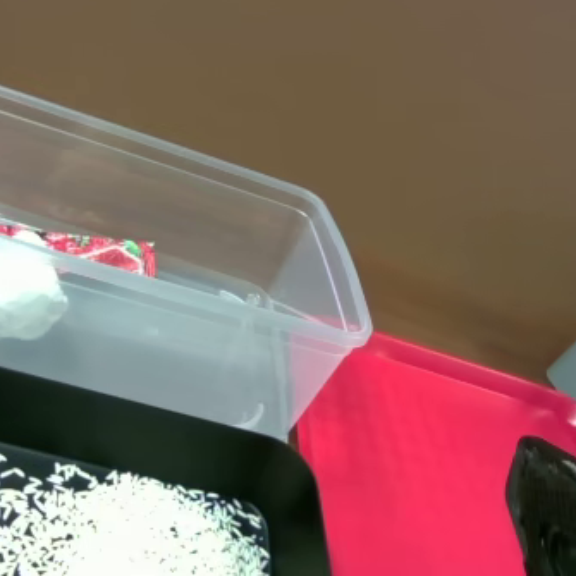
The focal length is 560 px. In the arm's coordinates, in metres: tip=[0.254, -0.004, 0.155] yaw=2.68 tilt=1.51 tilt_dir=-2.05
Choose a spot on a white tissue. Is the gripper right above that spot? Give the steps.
White tissue: at (9, 301)
Spot straight below the gripper: below the image
Error right in the image ≈ -0.077 m
Error up in the image ≈ 0.148 m
Image right, in the arm's axes = (cos(yaw), sin(yaw)) = (cos(2.68), sin(2.68)) = (-0.895, 0.445)
Image up, in the arm's axes = (-sin(yaw), cos(yaw)) = (-0.445, -0.895)
Move = error right × image right + error up × image up = -0.077 × (-0.895, 0.445) + 0.148 × (-0.445, -0.895) = (0.003, -0.167) m
Target = tip + move = (0.254, -0.004) + (0.003, -0.167) = (0.257, -0.171) m
Length of the move = √(0.003² + (-0.167)²) = 0.167 m
Lined up (within 0.02 m)? 0.167 ≥ 0.02, so no
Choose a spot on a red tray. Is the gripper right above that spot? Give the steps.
Red tray: at (418, 418)
Spot straight below the gripper: below the image
Error right in the image ≈ 0.201 m
Error up in the image ≈ 0.236 m
Image right, in the arm's axes = (cos(yaw), sin(yaw)) = (cos(2.68), sin(2.68)) = (-0.895, 0.445)
Image up, in the arm's axes = (-sin(yaw), cos(yaw)) = (-0.445, -0.895)
Move = error right × image right + error up × image up = 0.201 × (-0.895, 0.445) + 0.236 × (-0.445, -0.895) = (-0.285, -0.122) m
Target = tip + move = (0.254, -0.004) + (-0.285, -0.122) = (-0.031, -0.126) m
Length of the move = √((-0.285)² + (-0.122)²) = 0.310 m
Lined up (within 0.02 m)? 0.310 ≥ 0.02, so no
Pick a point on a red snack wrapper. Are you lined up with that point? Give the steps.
Red snack wrapper: at (134, 257)
Spot straight below the gripper: below the image
Error right in the image ≈ -0.032 m
Error up in the image ≈ 0.305 m
Image right, in the arm's axes = (cos(yaw), sin(yaw)) = (cos(2.68), sin(2.68)) = (-0.895, 0.445)
Image up, in the arm's axes = (-sin(yaw), cos(yaw)) = (-0.445, -0.895)
Move = error right × image right + error up × image up = -0.032 × (-0.895, 0.445) + 0.305 × (-0.445, -0.895) = (-0.107, -0.287) m
Target = tip + move = (0.254, -0.004) + (-0.107, -0.287) = (0.147, -0.291) m
Length of the move = √((-0.107)² + (-0.287)²) = 0.306 m
Lined up (within 0.02 m)? 0.306 ≥ 0.02, so no
